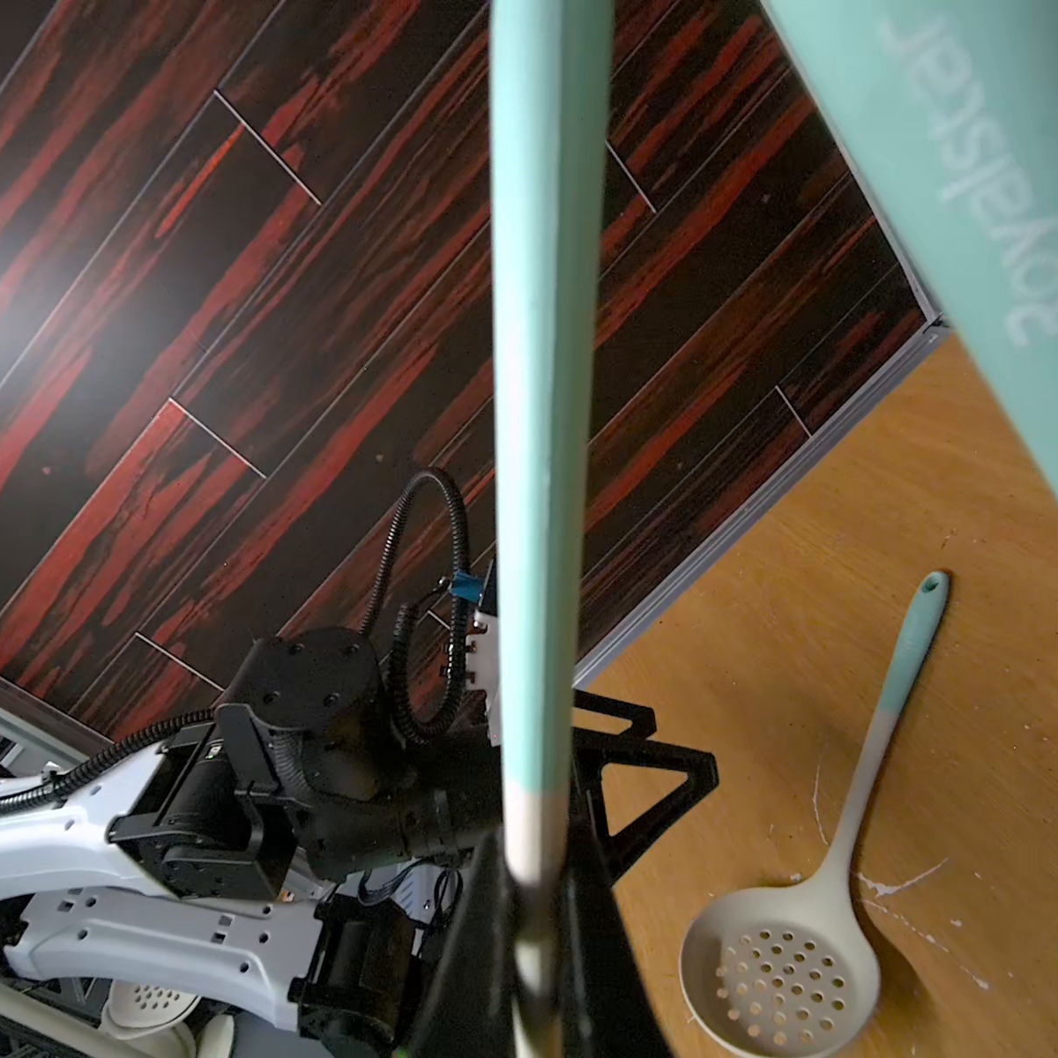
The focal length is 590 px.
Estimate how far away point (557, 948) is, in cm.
7.2
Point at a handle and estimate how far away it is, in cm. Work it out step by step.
Pixel: (926, 611)
Endpoints: (831, 870), (940, 571)
Apparent size = √((940 - 831)² + (870 - 571)²) = 318 px
True size ≈ 20.7 cm
Depth = focal length · true size / apparent size = 590 · 20.7 / 318 = 38.4 cm
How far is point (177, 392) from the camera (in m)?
0.572
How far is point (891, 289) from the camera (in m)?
0.644
